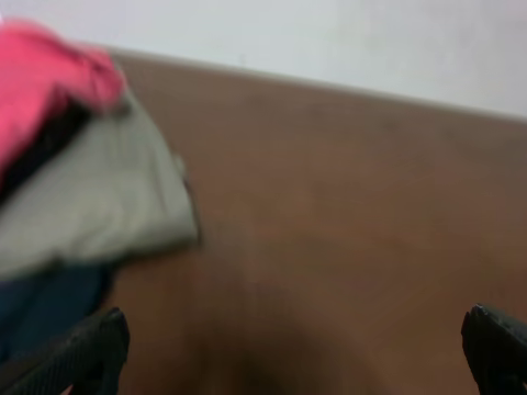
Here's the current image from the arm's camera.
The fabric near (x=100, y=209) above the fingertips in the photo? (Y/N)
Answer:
Y
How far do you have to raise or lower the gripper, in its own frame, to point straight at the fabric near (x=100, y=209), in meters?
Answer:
down 0.030
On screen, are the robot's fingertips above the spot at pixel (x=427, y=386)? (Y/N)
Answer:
Y
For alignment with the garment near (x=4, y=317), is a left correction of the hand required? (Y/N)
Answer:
Y
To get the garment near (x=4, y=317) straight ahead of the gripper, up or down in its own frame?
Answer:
down
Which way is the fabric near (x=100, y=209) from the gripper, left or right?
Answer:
left
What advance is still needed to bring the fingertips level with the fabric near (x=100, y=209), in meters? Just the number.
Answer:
0.122
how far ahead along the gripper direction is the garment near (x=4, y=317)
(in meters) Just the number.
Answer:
0.068
